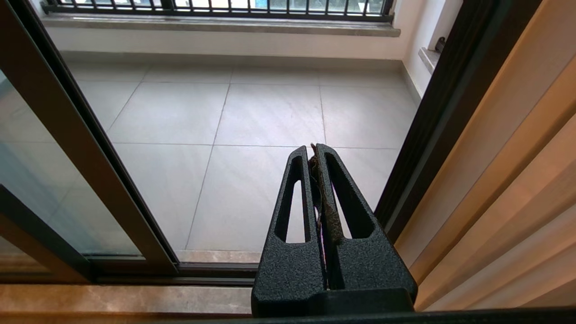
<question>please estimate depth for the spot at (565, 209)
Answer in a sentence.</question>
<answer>It's roughly 34.4cm from the lens.</answer>
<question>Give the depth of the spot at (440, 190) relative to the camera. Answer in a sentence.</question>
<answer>Its depth is about 53.0cm.</answer>
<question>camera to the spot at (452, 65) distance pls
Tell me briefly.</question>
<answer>About 45.6cm from the camera.</answer>
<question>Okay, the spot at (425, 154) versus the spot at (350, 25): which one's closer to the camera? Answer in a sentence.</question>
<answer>It's the spot at (425, 154).</answer>
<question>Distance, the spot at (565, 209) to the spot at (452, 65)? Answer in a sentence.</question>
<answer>The distance is about 25.0cm.</answer>
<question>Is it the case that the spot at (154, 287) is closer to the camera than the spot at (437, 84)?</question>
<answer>No</answer>
